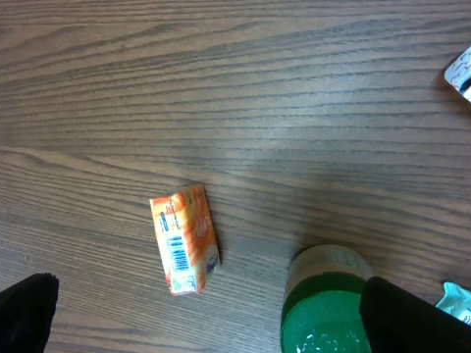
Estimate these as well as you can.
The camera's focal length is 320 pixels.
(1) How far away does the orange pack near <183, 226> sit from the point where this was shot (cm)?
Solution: around 22.5 cm
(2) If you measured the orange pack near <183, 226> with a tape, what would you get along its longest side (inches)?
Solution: around 2.9 in
